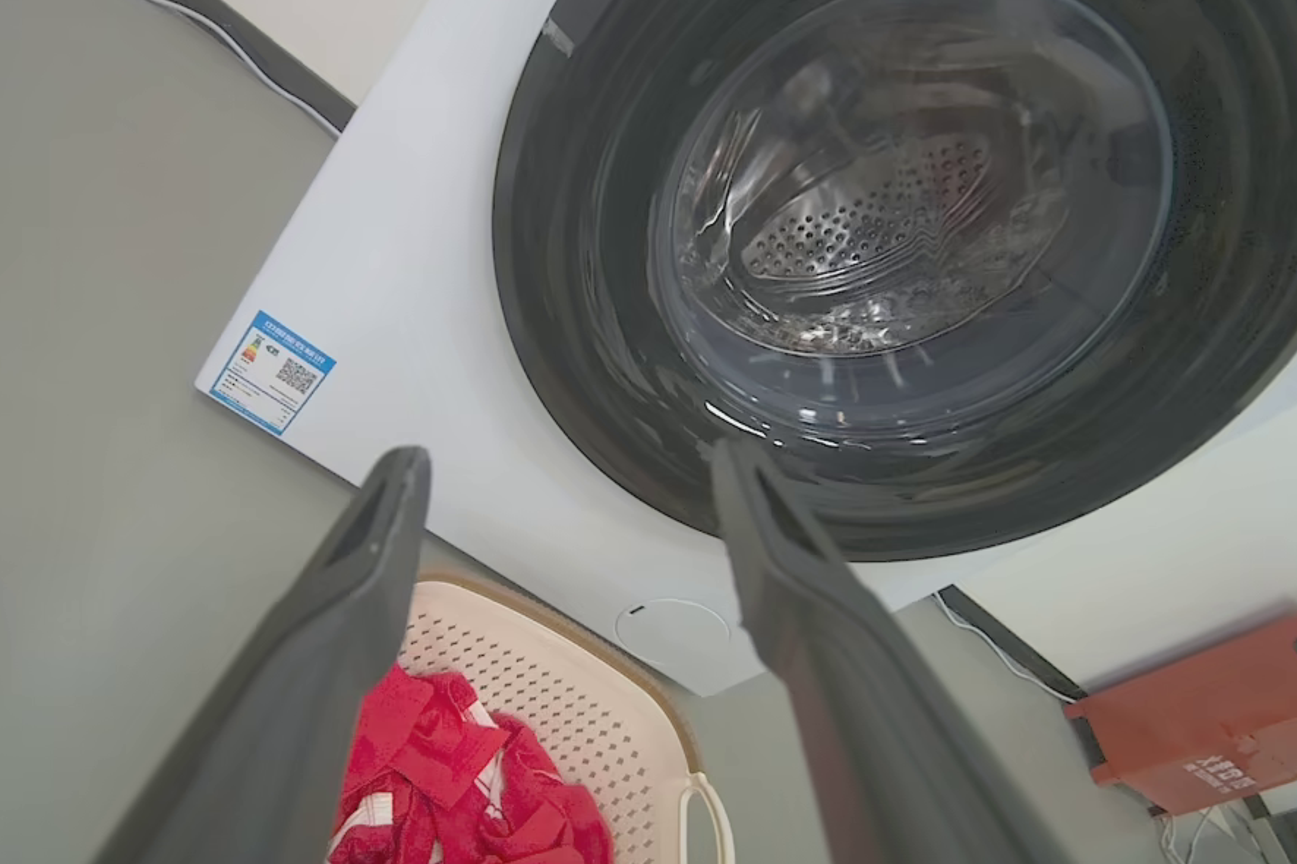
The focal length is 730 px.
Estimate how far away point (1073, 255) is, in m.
0.465
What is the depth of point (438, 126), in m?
0.461
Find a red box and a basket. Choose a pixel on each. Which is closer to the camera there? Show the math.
Red box: at (1269, 710), depth ≈ 142.9 cm
Basket: at (542, 669), depth ≈ 58.6 cm
Comparison: 58.6 < 142.9
Closer to the camera: basket
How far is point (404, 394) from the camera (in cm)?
59.5
